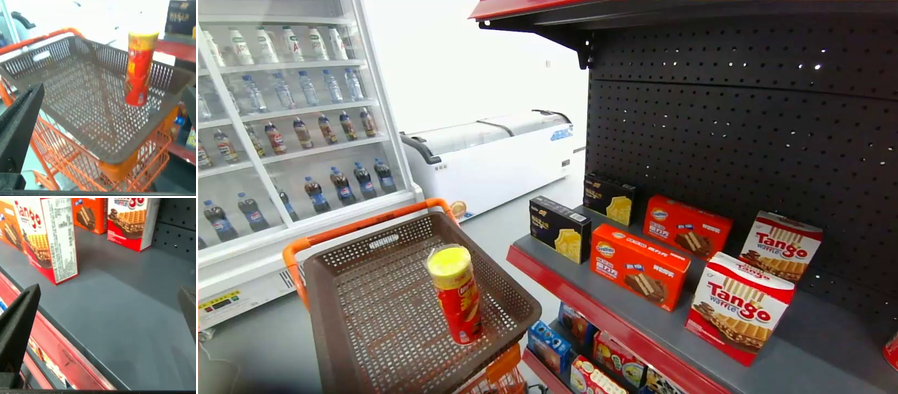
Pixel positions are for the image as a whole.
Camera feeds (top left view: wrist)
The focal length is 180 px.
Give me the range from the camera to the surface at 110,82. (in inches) Around 22.9 in.
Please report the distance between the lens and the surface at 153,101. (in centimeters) Around 50.0 cm.
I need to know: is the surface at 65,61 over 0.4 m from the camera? Yes.
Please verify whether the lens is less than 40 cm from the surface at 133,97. No.
